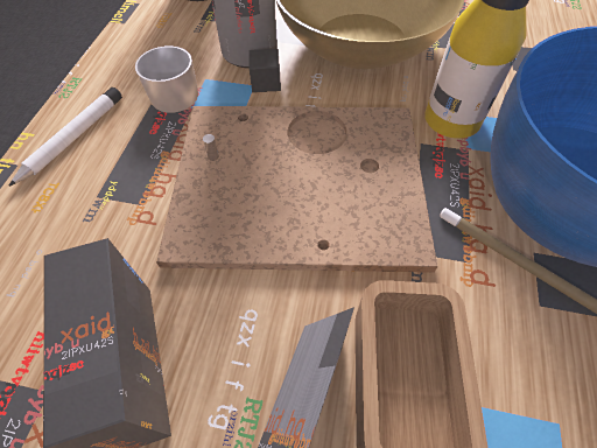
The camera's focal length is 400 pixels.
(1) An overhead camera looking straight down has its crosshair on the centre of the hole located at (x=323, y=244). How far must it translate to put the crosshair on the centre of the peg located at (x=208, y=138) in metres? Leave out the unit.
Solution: 0.11
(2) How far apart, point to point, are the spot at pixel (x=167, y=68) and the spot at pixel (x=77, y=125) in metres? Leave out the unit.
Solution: 0.09
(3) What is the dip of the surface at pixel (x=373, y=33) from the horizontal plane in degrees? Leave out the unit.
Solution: 0
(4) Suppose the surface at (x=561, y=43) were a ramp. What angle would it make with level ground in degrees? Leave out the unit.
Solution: 90
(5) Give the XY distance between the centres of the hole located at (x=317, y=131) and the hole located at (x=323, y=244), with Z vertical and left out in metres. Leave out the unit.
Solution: 0.10
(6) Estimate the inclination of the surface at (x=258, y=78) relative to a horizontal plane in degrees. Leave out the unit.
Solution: 90
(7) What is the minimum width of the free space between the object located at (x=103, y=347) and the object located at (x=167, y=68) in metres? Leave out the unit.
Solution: 0.16
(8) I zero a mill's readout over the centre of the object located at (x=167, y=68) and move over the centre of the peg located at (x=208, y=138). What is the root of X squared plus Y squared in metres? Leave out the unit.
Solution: 0.09
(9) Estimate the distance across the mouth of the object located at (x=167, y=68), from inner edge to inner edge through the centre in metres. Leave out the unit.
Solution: 0.04
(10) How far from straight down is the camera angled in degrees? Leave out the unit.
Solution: 32
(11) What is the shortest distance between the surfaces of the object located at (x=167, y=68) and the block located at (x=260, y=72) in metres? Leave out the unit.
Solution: 0.05
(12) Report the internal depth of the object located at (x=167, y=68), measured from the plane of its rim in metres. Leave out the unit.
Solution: 0.03
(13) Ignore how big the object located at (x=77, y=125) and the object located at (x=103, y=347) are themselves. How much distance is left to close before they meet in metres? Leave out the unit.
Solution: 0.12
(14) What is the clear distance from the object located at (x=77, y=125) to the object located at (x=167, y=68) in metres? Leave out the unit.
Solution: 0.02
